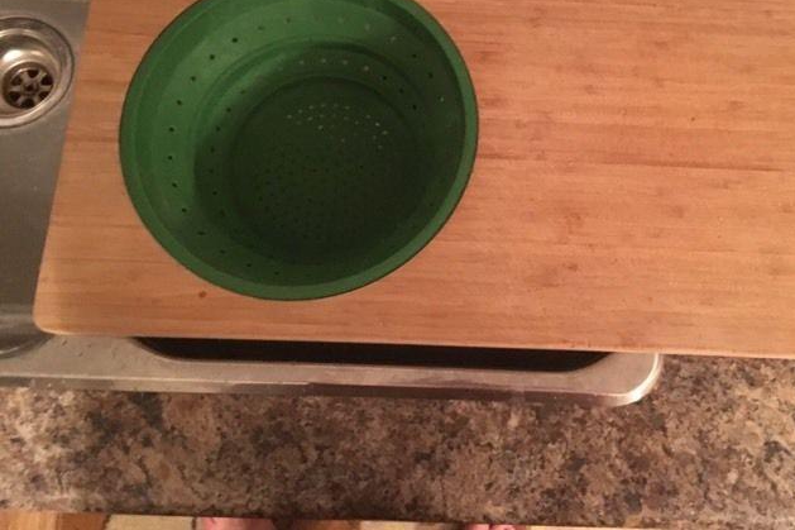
> How far into the scene is the bamboo cutting board, counting from the camera (cm)?
83.3 centimetres
